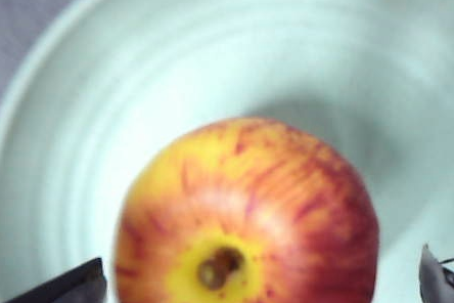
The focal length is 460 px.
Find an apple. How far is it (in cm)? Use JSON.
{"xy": [248, 244], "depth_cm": 10.3}
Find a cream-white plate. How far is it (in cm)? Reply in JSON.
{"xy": [375, 44], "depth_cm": 15.9}
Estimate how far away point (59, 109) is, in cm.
15.5
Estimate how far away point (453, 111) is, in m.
0.161
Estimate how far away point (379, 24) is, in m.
0.158
